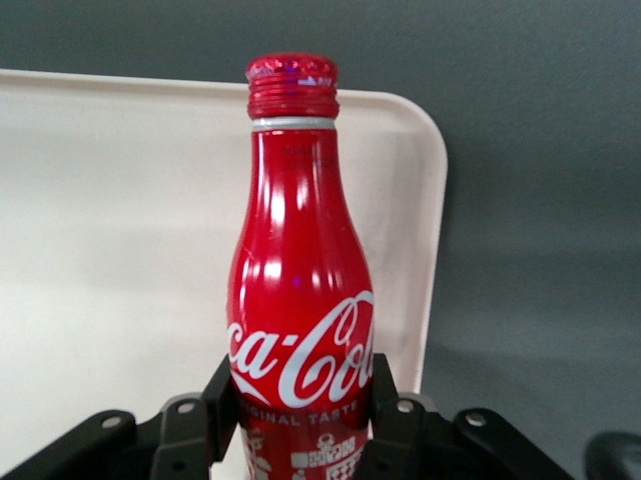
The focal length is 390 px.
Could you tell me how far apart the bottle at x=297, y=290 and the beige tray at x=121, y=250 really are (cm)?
15.0 centimeters
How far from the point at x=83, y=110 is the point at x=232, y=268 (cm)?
15.9 centimeters
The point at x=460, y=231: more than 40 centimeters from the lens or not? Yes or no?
no
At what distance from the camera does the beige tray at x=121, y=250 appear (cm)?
21.6 centimeters
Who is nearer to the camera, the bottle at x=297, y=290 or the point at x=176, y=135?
the bottle at x=297, y=290
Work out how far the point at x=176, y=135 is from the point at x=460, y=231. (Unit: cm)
15.8 centimeters
